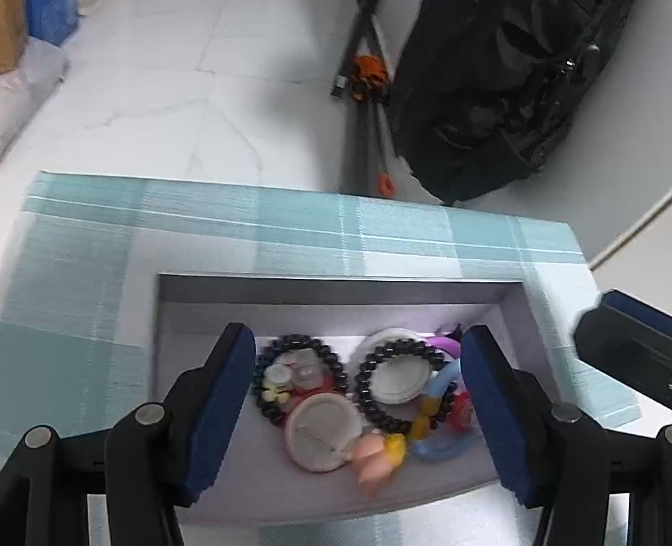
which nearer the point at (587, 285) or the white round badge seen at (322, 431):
The white round badge seen at (322, 431).
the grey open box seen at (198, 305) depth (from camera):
17.7 centimetres.
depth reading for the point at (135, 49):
95.0 centimetres.
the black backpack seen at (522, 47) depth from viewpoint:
32.5 centimetres.
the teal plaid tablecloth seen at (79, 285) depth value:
19.7 centimetres.
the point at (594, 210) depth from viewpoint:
39.6 centimetres.
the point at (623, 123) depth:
34.4 centimetres.
